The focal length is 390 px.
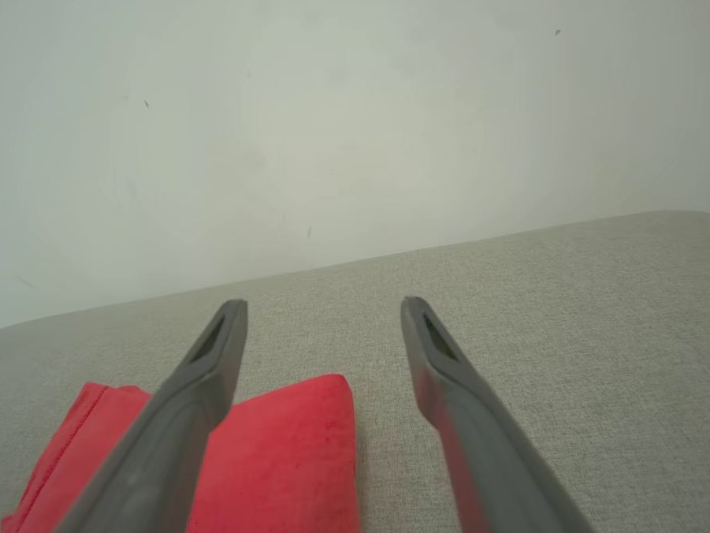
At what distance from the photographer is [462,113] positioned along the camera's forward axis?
55.3 centimetres

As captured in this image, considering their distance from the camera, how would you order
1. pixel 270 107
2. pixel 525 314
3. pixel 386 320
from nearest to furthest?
pixel 525 314 < pixel 386 320 < pixel 270 107

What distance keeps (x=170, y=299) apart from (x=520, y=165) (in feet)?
1.709

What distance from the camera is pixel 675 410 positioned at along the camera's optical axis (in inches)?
8.05

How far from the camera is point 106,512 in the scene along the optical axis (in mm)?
51

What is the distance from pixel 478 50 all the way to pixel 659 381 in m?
0.459

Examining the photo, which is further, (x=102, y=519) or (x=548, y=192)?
(x=548, y=192)

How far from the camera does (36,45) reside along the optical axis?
1.818 feet

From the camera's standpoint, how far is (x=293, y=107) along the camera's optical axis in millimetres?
564

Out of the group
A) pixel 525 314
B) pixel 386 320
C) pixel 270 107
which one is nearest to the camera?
pixel 525 314

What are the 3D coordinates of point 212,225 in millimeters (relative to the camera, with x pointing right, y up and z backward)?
(-239, 69, -639)

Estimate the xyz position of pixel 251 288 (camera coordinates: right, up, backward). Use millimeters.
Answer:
(-125, -27, -458)

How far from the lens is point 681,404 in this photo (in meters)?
0.207

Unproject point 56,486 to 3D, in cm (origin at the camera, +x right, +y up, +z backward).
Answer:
(-16.3, -12.0, -18.7)

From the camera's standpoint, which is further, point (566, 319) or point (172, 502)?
point (566, 319)

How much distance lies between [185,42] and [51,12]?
0.205m

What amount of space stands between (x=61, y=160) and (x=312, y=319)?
559 mm

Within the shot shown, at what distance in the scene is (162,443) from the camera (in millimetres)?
63

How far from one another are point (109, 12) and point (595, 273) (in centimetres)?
68.4

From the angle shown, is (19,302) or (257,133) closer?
(257,133)

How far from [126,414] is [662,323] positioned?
36.2cm

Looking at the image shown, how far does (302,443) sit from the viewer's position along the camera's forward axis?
0.184 metres

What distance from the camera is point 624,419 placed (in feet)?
0.674
